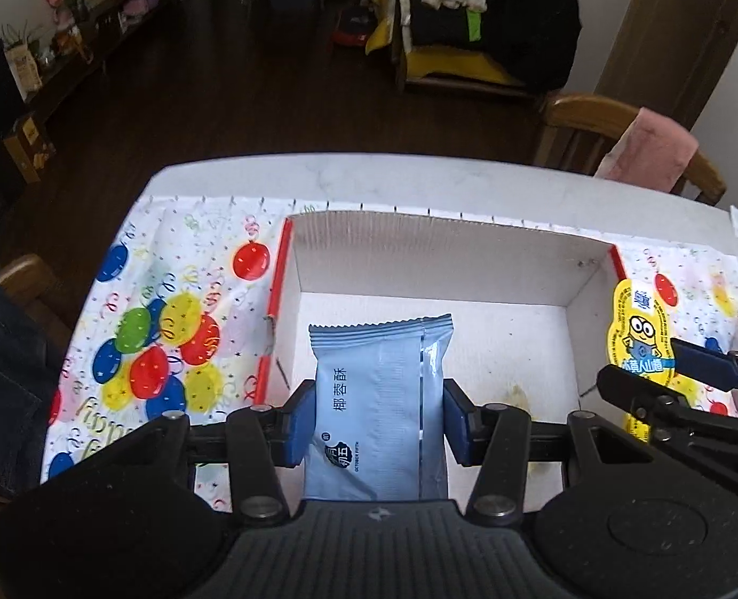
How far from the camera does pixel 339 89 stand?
1.86m

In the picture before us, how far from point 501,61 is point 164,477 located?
78.29 inches

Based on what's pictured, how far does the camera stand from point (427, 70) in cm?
168.2

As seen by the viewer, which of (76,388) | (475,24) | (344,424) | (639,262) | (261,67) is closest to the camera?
(344,424)

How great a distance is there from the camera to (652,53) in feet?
4.88

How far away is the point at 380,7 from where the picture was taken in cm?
179.2

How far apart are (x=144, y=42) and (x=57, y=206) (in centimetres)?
187.5

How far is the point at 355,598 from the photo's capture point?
0.136 feet

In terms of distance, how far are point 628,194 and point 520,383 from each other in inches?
14.79

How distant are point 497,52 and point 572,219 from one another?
4.938 feet

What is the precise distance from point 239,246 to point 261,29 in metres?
2.77

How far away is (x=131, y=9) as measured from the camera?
219.2cm

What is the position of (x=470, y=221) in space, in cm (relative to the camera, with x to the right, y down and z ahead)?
(7.9, -6.1, 30.2)

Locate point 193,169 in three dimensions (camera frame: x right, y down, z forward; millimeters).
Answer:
(-234, -171, 475)

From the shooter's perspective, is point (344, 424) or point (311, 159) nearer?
point (344, 424)

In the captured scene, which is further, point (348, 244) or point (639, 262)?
point (639, 262)

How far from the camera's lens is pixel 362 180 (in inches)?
18.62

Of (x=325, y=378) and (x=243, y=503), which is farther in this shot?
(x=325, y=378)

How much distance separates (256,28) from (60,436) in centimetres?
300.0

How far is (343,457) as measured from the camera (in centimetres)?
13.2

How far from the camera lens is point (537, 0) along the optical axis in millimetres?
1273

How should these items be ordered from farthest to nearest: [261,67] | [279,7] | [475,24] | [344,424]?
[279,7], [261,67], [475,24], [344,424]

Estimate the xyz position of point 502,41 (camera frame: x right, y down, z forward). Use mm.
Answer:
(592, -1156, 1443)
